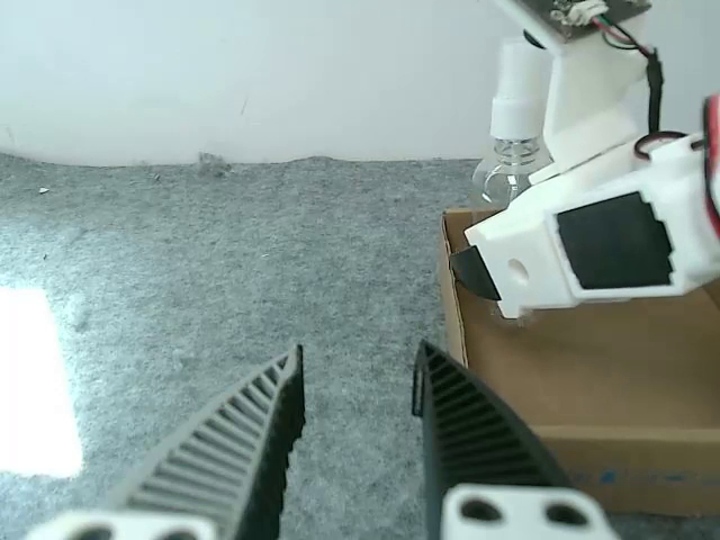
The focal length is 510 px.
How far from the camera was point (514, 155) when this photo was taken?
0.274 meters

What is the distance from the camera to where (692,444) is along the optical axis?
0.190 meters

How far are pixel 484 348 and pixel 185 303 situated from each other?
0.218 meters

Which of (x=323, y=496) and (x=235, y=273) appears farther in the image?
(x=235, y=273)

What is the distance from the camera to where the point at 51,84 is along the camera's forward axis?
58.3 centimetres

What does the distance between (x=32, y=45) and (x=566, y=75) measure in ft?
1.921

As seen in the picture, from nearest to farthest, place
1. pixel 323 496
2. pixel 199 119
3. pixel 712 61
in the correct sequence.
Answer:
1. pixel 323 496
2. pixel 712 61
3. pixel 199 119

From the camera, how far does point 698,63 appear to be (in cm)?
47.2

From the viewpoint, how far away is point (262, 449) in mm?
91

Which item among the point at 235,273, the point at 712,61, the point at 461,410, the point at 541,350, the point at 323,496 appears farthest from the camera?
the point at 712,61

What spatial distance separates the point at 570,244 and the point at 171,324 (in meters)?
0.273

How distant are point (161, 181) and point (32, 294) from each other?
0.203m

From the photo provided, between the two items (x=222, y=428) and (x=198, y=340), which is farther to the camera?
(x=198, y=340)

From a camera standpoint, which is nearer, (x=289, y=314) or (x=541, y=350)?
(x=541, y=350)

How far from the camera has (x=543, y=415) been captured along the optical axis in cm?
27.5

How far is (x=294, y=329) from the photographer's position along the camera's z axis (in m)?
0.342

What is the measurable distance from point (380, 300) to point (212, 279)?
0.456ft

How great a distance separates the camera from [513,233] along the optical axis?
0.225 m

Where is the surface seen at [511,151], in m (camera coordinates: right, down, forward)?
(0.082, -0.066, 0.274)

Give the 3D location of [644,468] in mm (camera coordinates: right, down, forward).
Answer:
(113, 77, 202)

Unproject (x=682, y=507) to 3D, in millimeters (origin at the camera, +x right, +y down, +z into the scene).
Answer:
(138, 100, 215)

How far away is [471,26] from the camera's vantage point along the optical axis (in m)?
0.483

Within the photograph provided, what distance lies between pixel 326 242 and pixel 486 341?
6.74 inches
